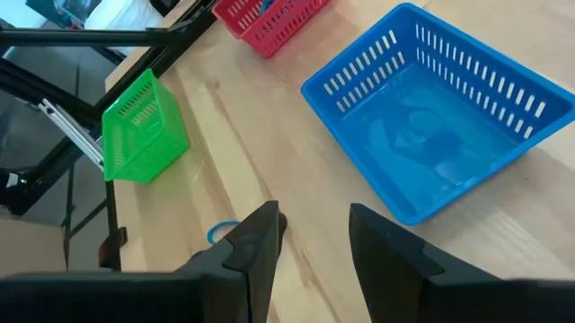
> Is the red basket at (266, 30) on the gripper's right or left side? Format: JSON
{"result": "left"}
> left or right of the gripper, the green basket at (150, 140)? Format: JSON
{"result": "left"}
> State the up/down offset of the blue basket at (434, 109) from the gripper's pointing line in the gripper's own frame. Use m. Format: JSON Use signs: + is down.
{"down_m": -0.013}
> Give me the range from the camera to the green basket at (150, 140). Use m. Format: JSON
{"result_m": 0.361}
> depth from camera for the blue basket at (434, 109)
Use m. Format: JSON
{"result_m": 0.248}
